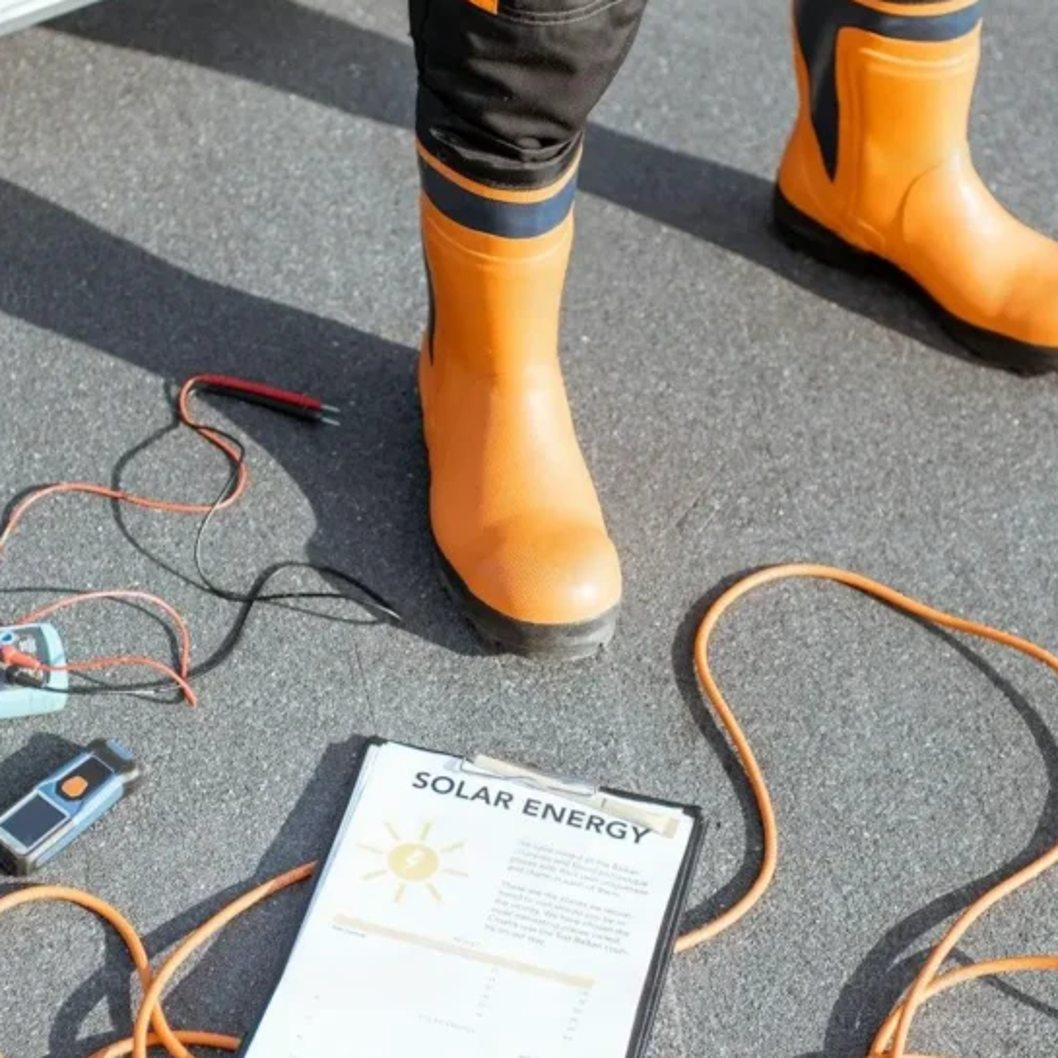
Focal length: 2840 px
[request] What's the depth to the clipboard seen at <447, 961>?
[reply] About 1.75 meters
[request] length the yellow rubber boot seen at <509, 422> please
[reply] About 0.32 meters
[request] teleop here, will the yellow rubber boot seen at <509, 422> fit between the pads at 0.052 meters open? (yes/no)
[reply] No
